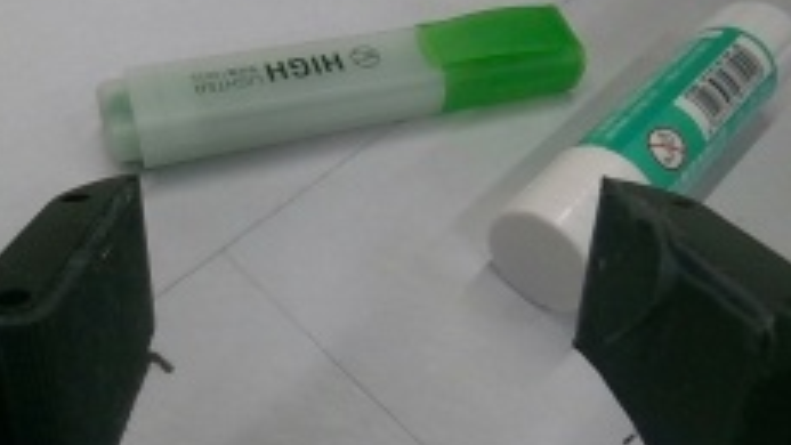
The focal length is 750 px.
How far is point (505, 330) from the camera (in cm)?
16.1
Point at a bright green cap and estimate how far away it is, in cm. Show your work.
Pixel: (505, 59)
Edge pixels: (495, 12), (510, 100)
Apparent span = √((510 − 495)² + (100 − 12)²) = 89 px
Actual span ≈ 2.3 cm
Depth = focal length × actual span ÷ apparent span = 750 × 2.3 ÷ 89 = 19.4 cm
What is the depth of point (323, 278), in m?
0.164
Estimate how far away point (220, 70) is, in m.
0.174
